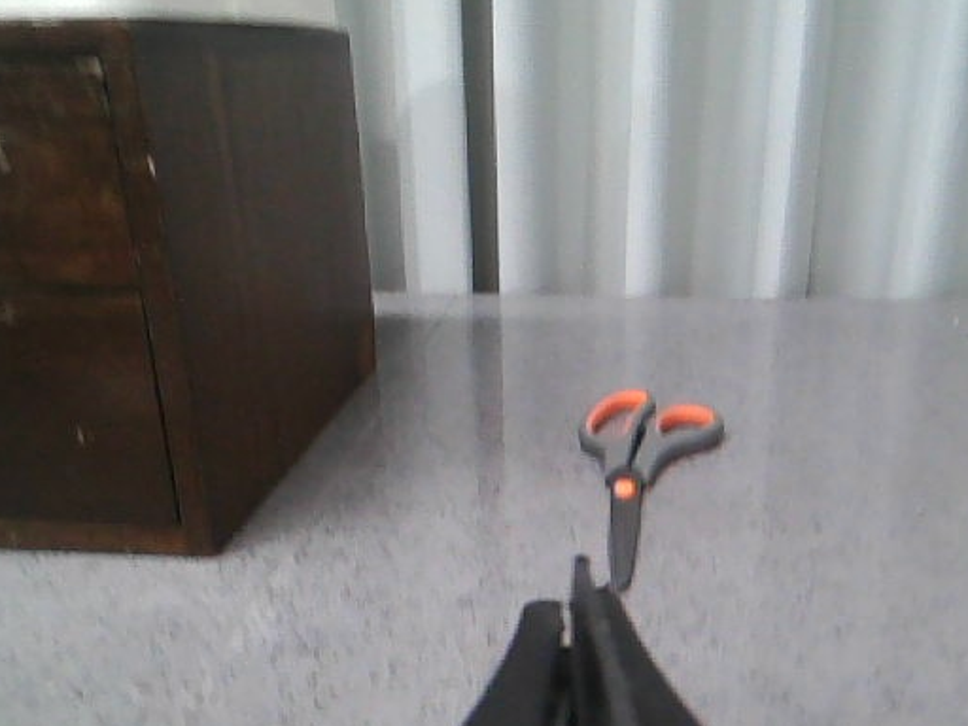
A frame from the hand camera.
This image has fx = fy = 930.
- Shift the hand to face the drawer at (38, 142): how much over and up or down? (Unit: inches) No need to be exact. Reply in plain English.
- 7 inches to the left and 2 inches up should do it.
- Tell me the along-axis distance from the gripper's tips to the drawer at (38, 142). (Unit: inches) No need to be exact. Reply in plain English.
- 10 inches along the approach axis.
